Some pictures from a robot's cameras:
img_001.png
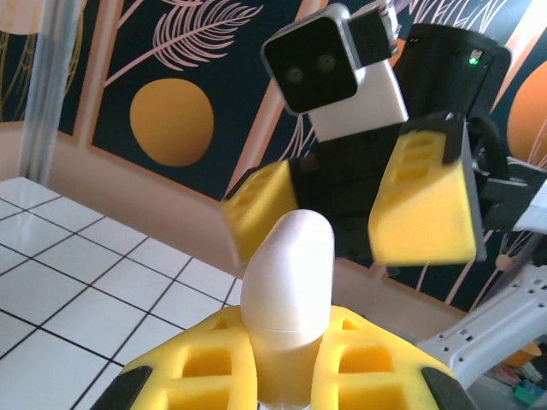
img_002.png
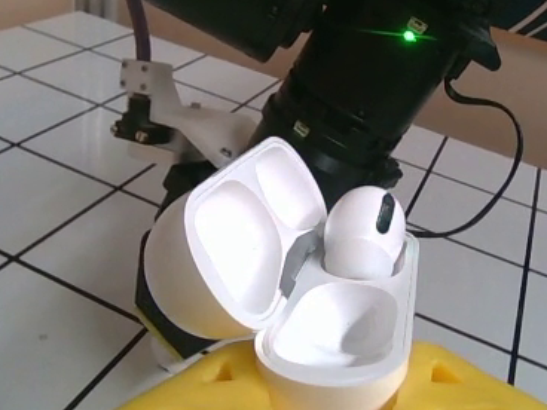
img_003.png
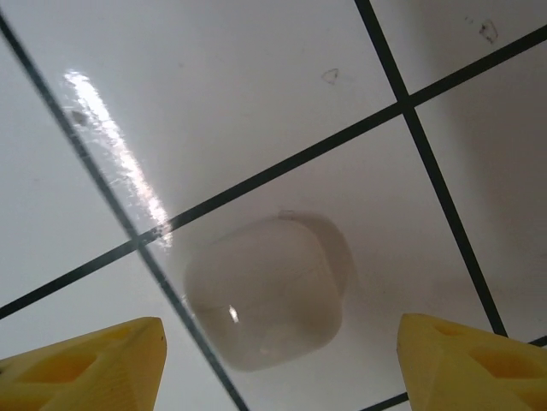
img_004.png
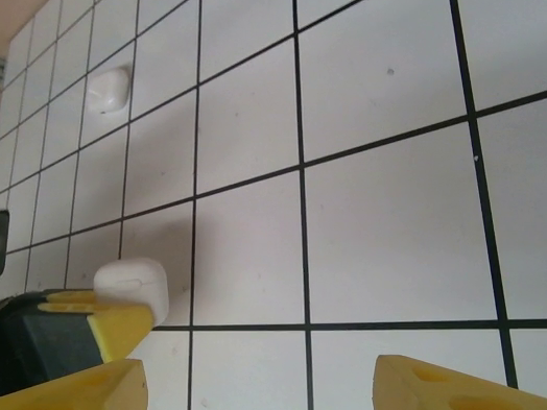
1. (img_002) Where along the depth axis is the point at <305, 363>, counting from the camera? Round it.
about 3in
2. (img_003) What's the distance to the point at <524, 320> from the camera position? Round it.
about 5in
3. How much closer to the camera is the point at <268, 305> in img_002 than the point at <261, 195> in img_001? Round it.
3in
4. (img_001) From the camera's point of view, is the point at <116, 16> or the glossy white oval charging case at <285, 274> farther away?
the point at <116, 16>
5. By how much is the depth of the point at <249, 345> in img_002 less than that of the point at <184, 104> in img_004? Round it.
11in
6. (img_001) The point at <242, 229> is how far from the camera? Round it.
about 5in
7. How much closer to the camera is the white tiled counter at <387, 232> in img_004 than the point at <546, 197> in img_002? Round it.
13in
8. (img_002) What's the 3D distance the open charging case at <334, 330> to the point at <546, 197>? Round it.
about 20in
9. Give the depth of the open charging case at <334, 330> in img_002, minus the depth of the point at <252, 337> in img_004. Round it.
-7in
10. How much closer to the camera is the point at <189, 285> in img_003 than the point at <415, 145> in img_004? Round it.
4in
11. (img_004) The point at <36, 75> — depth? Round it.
about 24in
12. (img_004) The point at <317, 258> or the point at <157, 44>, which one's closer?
the point at <317, 258>
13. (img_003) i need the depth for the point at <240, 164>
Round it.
about 4in
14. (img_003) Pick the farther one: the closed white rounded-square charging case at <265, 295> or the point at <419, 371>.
the closed white rounded-square charging case at <265, 295>
